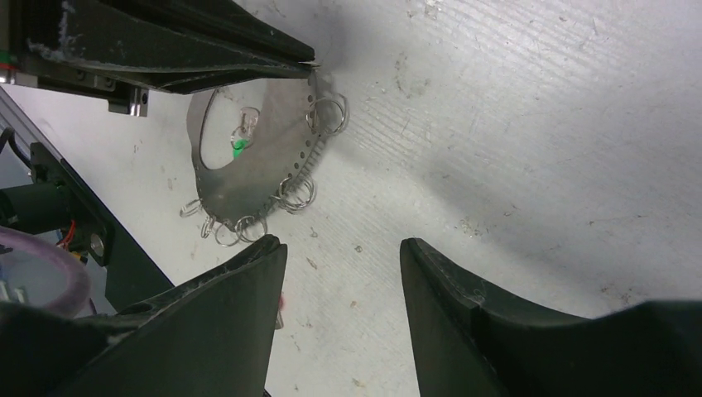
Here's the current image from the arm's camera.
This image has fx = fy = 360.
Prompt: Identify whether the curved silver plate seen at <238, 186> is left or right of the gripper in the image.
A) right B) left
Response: B)

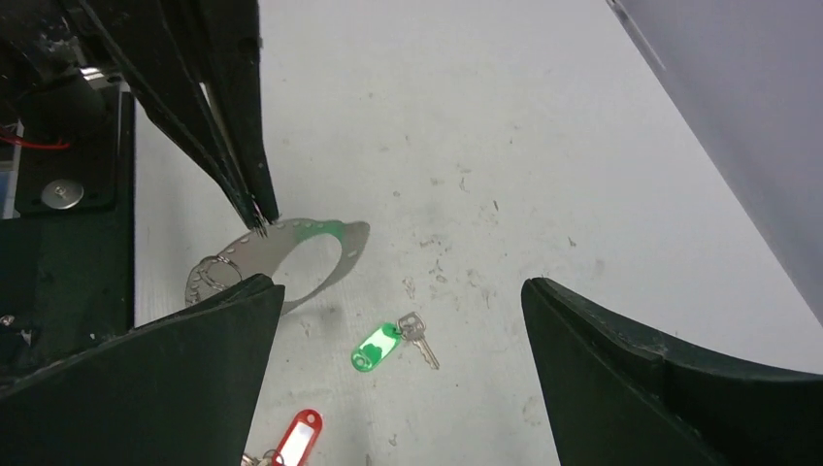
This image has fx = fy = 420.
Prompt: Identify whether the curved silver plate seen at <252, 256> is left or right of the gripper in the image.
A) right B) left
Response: B)

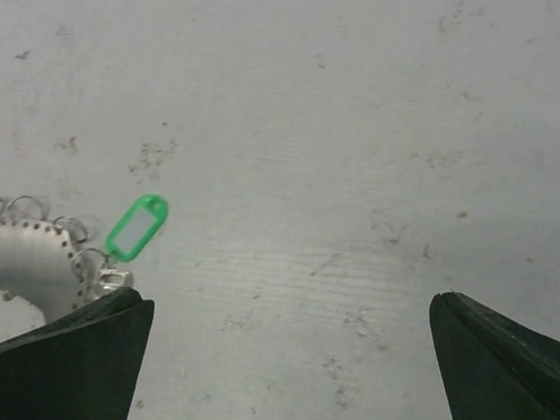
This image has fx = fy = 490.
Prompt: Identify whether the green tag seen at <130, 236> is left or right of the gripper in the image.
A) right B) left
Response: B)

